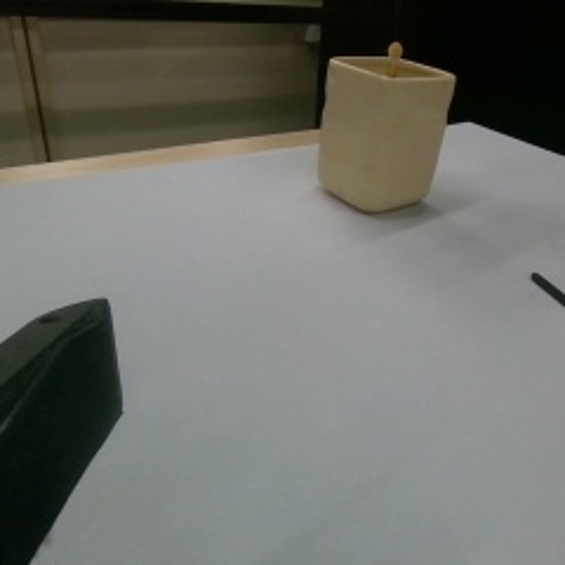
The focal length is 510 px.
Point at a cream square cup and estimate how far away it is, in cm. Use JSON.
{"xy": [384, 133], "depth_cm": 38.4}
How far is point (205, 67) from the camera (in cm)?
158.5
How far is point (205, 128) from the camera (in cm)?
168.8
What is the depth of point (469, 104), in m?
1.197
